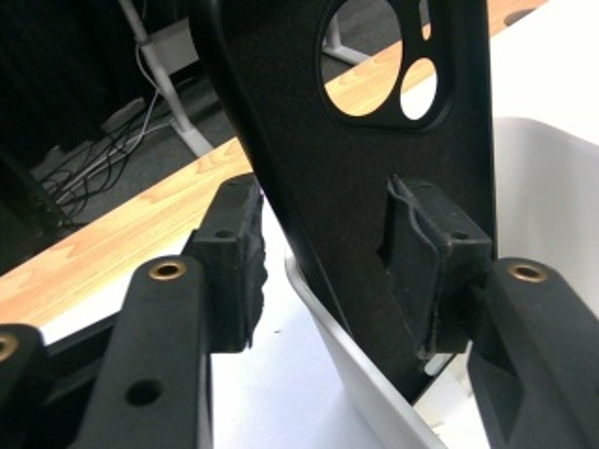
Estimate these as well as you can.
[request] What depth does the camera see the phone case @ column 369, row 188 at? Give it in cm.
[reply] 11.4
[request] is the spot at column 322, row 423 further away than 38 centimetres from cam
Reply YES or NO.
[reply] NO
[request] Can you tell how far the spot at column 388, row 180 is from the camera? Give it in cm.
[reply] 11.6
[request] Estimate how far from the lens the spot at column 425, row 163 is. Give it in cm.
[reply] 12.4
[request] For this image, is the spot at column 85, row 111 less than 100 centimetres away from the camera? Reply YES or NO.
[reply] NO
